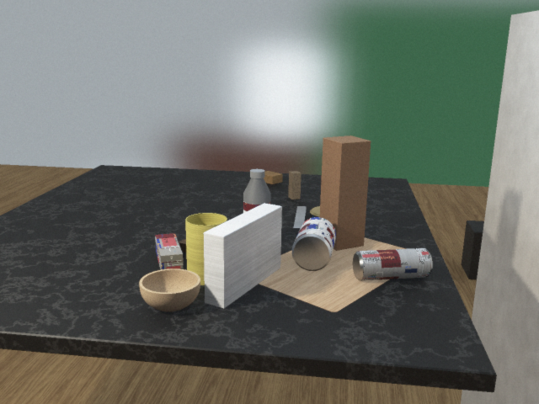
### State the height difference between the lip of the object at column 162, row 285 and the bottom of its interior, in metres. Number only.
0.039

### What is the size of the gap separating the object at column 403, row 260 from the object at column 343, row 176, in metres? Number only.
0.116

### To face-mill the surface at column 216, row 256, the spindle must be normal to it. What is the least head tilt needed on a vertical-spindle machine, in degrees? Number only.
90

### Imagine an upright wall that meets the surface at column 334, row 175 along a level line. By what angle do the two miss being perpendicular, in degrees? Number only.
90

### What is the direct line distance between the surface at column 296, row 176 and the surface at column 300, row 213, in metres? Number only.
0.169

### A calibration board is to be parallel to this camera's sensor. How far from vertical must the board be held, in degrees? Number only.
16

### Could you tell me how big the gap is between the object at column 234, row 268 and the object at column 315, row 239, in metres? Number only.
0.020

